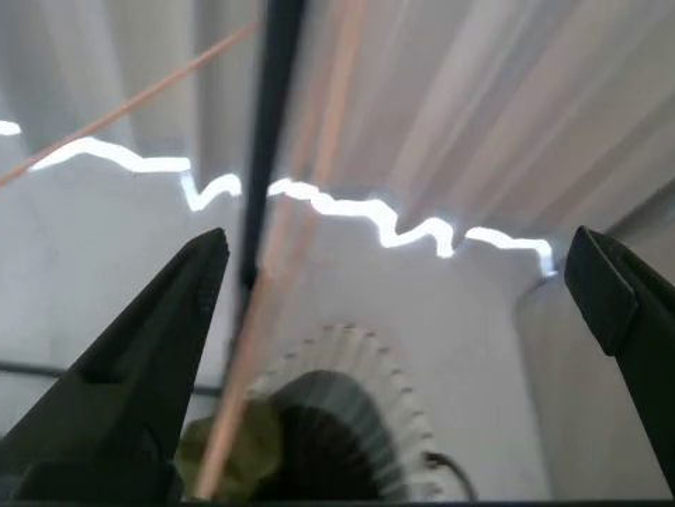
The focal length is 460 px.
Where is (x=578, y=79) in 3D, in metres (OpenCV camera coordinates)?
(0.507, -0.365, 0.918)

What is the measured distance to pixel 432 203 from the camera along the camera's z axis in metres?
1.32

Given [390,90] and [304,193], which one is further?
[304,193]

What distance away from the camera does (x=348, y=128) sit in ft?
3.73

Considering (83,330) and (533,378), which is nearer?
(83,330)

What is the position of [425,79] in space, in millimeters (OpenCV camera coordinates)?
(198, -391, 1010)

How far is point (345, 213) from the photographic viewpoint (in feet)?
4.59

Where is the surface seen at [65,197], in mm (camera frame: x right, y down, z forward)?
(-707, -145, 1215)

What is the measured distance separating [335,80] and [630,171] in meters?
0.80

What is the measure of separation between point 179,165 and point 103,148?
0.20 m

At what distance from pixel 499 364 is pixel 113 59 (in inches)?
49.90

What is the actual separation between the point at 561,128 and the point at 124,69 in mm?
1026

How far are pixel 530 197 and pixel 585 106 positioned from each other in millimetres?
348

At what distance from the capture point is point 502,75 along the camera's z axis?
3.091 feet

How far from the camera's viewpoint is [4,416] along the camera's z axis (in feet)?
3.15

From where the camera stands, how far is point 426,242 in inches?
56.25

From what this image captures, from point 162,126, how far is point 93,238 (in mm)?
339

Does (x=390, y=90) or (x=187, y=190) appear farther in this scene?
(x=187, y=190)

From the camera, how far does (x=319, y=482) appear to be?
103.7 cm

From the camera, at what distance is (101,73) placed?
3.563 feet

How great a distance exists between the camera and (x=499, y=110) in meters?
1.03
